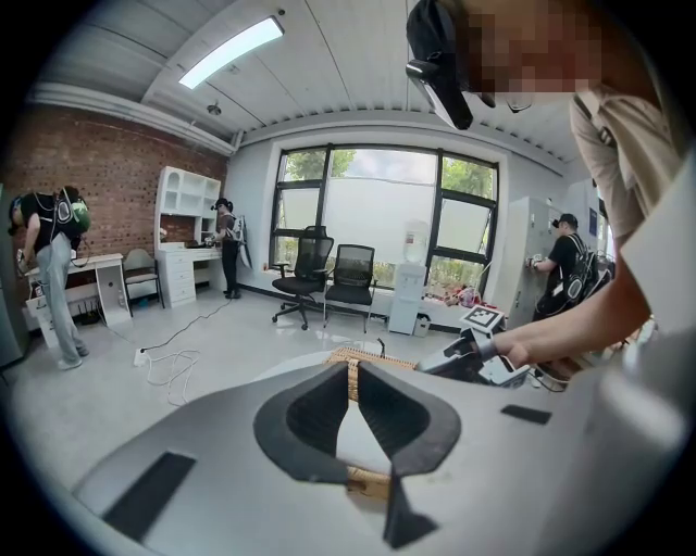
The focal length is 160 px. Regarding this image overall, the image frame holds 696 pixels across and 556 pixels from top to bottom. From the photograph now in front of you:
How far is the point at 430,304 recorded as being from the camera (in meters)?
2.070

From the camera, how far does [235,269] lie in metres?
2.367

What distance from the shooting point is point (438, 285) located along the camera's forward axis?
231.3 centimetres

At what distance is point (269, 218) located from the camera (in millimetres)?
2633

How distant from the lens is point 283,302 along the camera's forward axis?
8.098 ft

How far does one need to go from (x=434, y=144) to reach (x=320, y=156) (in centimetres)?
182.7

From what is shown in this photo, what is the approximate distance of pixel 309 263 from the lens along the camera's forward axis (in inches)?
84.93

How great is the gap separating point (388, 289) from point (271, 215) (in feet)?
7.865

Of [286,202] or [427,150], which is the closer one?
[427,150]

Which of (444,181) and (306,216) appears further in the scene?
(306,216)

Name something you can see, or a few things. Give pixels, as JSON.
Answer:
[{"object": "cable", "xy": [173, 364]}]

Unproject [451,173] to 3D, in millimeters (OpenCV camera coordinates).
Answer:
(1537, -1640, 2016)

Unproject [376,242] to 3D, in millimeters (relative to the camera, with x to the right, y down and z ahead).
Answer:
(398, -581, 2465)

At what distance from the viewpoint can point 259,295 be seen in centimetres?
258.5

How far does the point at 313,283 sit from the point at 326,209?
1.360 m

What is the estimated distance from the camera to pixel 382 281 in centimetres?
255.2

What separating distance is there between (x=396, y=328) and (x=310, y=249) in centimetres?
151.4
